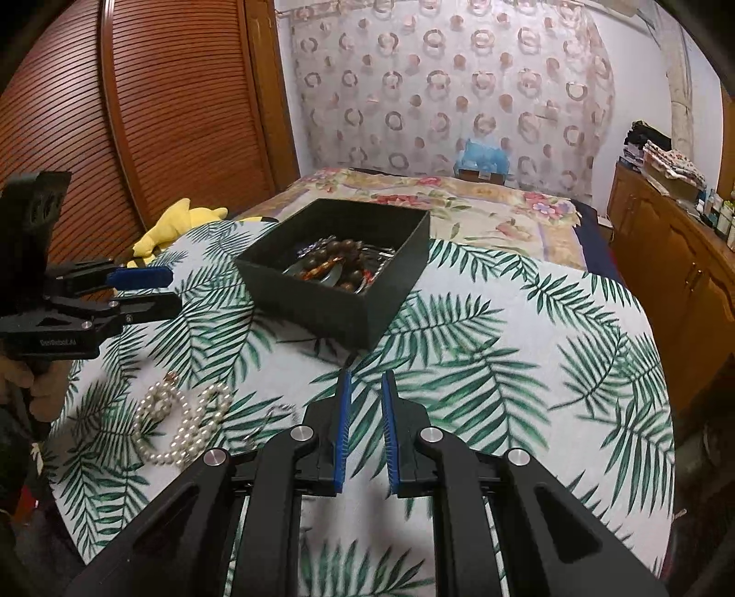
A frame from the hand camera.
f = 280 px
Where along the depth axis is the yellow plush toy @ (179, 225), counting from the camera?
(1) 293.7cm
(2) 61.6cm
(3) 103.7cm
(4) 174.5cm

(2)

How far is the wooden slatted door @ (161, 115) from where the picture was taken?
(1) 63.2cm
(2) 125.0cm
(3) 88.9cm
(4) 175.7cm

(1)

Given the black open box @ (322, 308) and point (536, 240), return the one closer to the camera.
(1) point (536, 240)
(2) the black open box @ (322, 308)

(2)

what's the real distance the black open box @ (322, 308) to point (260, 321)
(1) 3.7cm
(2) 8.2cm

(2)

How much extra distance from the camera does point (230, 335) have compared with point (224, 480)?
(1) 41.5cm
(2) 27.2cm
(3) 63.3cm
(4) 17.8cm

(4)

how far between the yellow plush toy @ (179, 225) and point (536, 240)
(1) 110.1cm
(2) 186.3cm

(1)

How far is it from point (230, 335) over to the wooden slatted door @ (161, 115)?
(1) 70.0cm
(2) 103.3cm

(2)

